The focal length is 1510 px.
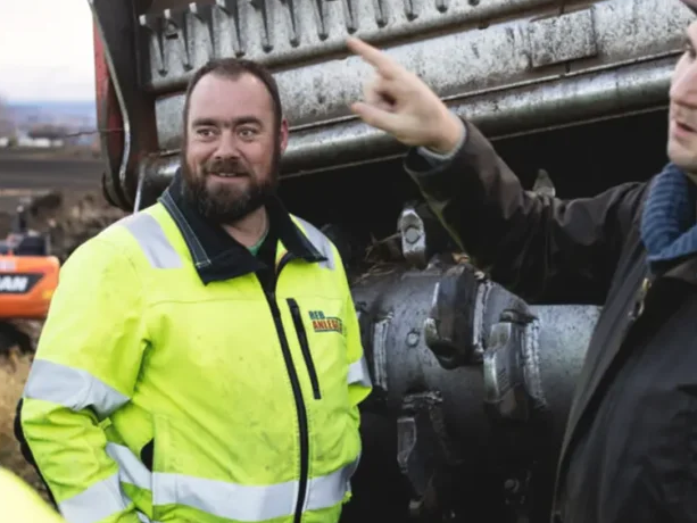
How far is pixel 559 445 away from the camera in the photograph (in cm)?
305

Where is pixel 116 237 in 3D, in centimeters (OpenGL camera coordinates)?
(-43, 5, -279)

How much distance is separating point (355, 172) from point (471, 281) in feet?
2.27

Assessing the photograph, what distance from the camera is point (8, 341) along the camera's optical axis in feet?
44.8

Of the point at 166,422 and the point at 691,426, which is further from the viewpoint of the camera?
the point at 166,422

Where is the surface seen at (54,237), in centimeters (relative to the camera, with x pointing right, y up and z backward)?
(-345, 29, -1780)

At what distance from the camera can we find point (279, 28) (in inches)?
134

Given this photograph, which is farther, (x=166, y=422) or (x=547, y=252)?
(x=166, y=422)

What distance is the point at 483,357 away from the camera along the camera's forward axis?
9.94 ft

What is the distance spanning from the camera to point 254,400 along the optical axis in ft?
9.01

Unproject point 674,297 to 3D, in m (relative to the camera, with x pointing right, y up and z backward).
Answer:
(0.41, -0.04, -1.87)

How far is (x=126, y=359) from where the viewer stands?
271cm

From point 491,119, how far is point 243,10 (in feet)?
2.36

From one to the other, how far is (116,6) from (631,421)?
7.11 ft

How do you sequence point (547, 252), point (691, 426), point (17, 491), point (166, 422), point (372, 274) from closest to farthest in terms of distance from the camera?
point (17, 491) < point (691, 426) < point (547, 252) < point (166, 422) < point (372, 274)

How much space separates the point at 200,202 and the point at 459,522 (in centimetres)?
111

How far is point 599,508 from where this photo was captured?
1874mm

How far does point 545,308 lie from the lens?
3014 millimetres

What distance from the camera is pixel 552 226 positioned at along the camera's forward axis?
7.35ft

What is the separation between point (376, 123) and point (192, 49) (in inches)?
59.0

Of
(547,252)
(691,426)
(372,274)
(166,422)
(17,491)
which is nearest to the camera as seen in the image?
(17,491)

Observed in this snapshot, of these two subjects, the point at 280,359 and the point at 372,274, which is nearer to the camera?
the point at 280,359

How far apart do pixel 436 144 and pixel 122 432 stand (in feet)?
3.07
